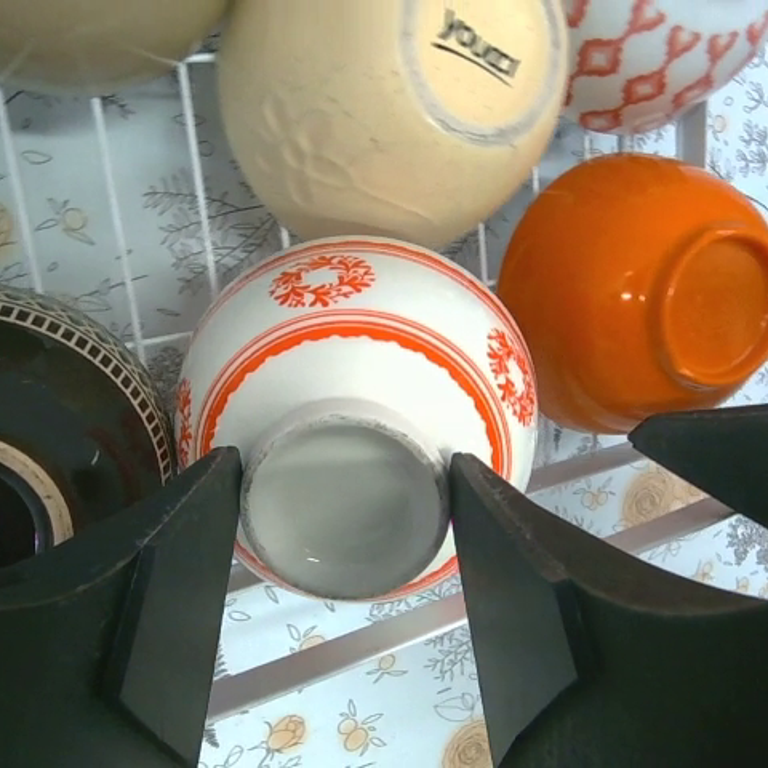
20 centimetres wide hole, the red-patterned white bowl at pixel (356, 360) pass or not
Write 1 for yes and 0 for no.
1
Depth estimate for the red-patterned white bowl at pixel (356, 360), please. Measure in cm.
14.8 centimetres
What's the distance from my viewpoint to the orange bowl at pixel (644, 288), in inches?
8.3 inches
